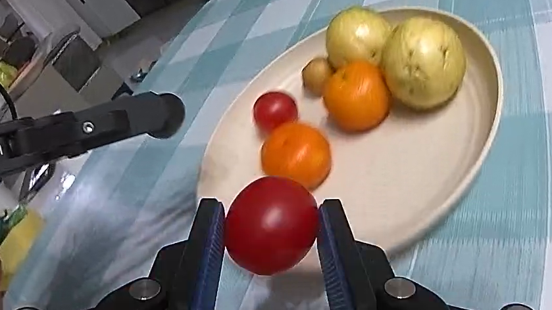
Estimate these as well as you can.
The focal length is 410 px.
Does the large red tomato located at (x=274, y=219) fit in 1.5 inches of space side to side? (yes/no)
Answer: yes
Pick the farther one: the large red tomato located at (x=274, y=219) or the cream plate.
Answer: cream plate
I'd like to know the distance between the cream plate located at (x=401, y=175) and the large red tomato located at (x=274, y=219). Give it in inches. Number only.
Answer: 4.2
